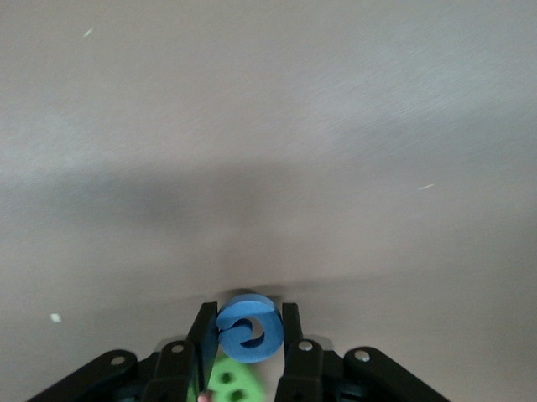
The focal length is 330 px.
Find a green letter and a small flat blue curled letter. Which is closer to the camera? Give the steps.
Green letter: pixel (231, 383), depth ≈ 16.8 cm
Small flat blue curled letter: pixel (248, 328), depth ≈ 14.6 cm
Depths: 14.6 < 16.8
Closer: small flat blue curled letter
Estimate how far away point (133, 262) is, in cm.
16.6
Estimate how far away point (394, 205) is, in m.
0.16
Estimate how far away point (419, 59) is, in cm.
15.1
